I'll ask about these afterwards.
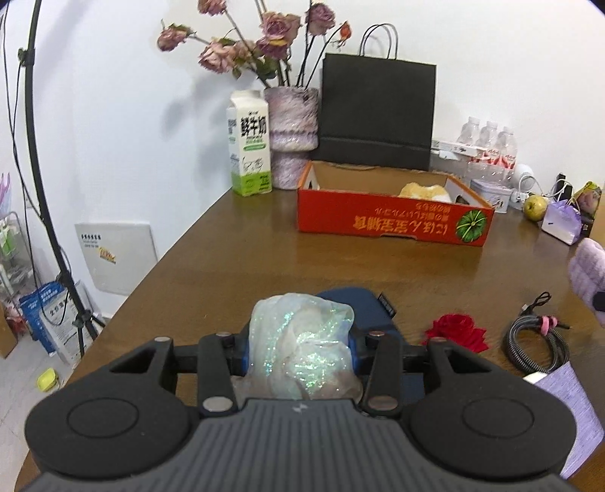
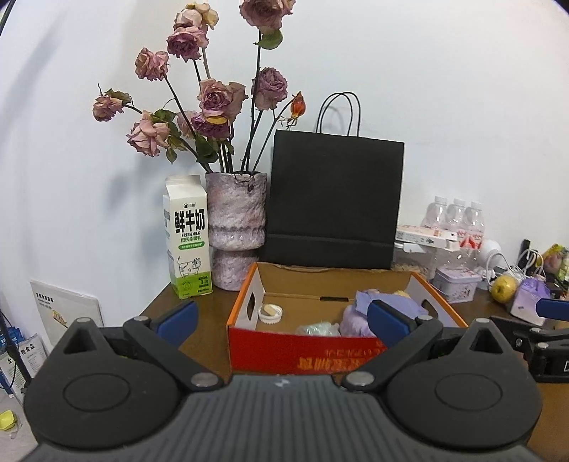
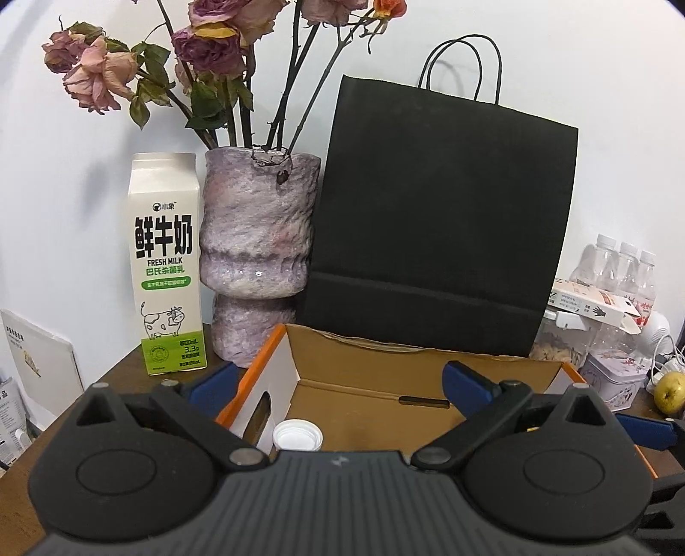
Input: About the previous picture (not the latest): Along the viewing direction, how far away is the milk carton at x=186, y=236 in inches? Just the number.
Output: 18.3
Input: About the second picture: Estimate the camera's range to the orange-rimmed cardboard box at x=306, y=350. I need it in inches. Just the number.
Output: 11.7
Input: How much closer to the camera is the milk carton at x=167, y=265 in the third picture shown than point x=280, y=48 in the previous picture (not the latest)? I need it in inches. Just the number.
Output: 9.2
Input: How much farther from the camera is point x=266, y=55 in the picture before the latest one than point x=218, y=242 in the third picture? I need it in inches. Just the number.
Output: 8.9
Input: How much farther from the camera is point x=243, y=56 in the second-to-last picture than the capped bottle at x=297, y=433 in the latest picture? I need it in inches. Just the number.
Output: 10.8
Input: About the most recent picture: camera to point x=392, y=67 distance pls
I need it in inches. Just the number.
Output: 13.3
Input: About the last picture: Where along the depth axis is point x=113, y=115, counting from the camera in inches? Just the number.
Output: 14.8
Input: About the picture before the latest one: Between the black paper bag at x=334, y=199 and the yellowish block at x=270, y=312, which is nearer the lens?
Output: yellowish block
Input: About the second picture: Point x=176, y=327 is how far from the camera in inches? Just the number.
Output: 4.5
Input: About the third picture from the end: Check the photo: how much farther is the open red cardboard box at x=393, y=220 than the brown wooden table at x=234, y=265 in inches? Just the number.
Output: 2.2
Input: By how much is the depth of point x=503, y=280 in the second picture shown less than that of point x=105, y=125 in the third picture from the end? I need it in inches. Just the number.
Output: 8.9
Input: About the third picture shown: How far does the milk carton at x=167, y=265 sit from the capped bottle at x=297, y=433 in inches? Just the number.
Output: 7.8
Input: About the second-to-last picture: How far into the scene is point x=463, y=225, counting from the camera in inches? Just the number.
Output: 22.8
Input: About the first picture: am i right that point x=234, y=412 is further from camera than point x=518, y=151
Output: No.
